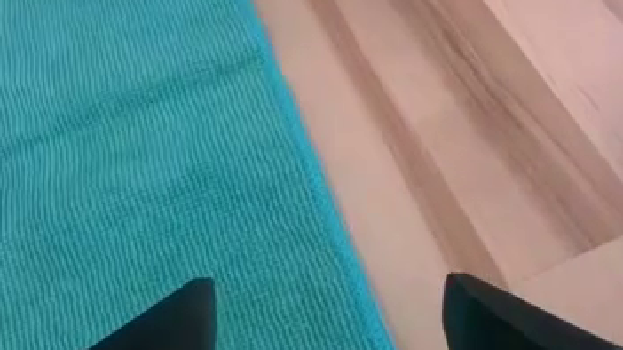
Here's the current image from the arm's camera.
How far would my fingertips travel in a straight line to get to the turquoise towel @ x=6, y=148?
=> 6 inches
